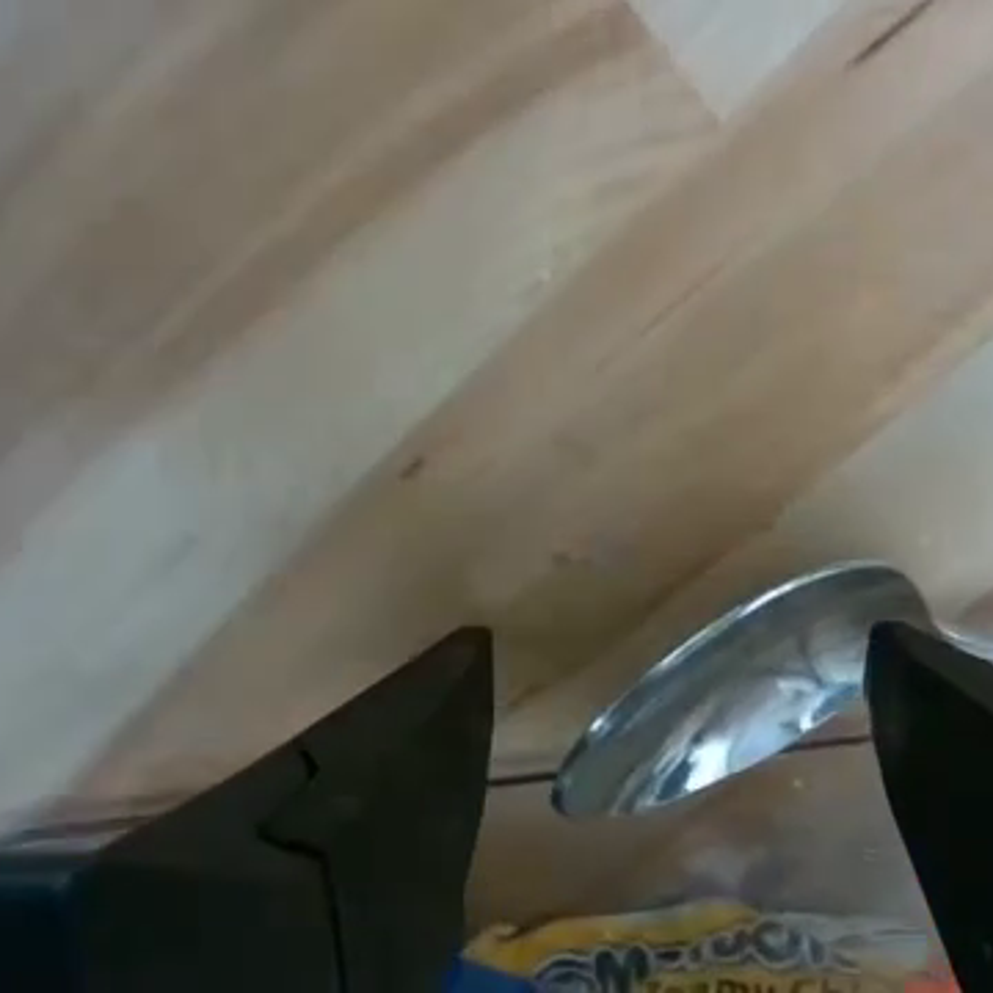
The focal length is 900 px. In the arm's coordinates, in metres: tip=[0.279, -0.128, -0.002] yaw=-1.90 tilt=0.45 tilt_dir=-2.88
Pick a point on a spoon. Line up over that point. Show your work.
Spoon: at (765, 674)
Going straight down, the gripper lands at: (665, 612)
Offset right in the image: about 0.011 m
Offset up in the image: about -0.008 m
Image right, in the arm's axes = (cos(yaw), sin(yaw)) = (cos(-1.90), sin(-1.90)) = (-0.323, -0.946)
Image up, in the arm's axes = (-sin(yaw), cos(yaw)) = (0.946, -0.323)
Move = offset right * image right + offset up * image up = 0.011 * (-0.323, -0.946) + (-0.008) * (0.946, -0.323) = (-0.011, -0.008) m
New position = tip + move = (0.279, -0.128) + (-0.011, -0.008) = (0.268, -0.136) m
Length of the move = sqrt((-0.011)^2 + (-0.008)^2) = 0.014 m
Lined up to begin with (within 0.02 m)? 0.014 < 0.02, so yes
